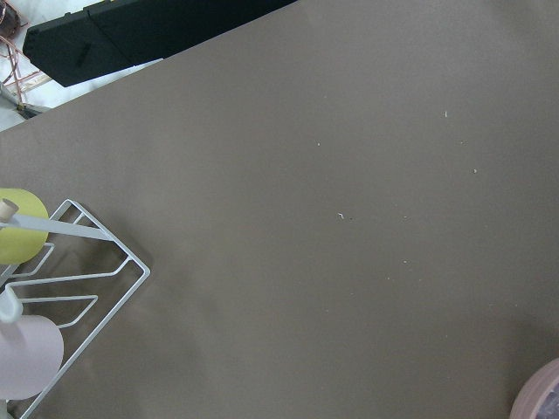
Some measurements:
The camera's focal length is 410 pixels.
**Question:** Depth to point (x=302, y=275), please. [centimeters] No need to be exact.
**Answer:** 45 cm

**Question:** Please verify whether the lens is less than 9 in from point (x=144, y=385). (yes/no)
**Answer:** No

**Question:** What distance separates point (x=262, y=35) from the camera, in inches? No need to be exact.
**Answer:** 19 in

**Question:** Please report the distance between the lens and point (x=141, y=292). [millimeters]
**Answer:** 460 mm

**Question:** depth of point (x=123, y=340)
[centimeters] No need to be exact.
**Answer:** 45 cm

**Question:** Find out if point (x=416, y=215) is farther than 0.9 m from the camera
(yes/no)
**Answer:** No

